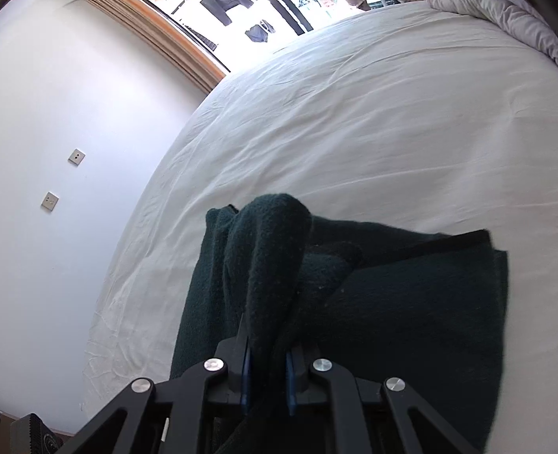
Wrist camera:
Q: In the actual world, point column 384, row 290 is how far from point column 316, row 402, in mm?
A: That's roughly 90 mm.
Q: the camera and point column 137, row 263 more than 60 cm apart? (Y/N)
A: N
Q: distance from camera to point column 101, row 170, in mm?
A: Close to 1177 mm.
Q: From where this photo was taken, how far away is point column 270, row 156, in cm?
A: Close to 35.8 cm.
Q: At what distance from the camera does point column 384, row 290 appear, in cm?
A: It's roughly 13.1 cm from the lens.
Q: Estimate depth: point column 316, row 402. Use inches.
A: 2.3 in.
